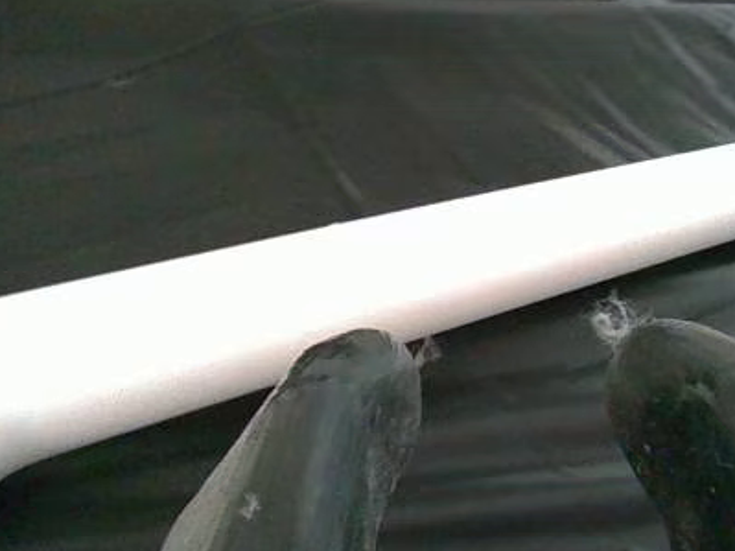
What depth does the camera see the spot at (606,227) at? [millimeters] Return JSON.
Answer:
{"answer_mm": 229}
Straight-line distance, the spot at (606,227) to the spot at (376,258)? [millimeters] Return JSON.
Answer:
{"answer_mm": 76}
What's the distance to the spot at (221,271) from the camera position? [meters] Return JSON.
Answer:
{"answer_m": 0.197}
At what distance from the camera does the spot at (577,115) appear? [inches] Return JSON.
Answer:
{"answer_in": 13.0}
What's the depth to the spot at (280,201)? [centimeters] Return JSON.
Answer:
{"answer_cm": 28.5}
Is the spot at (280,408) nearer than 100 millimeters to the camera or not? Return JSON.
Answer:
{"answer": true}
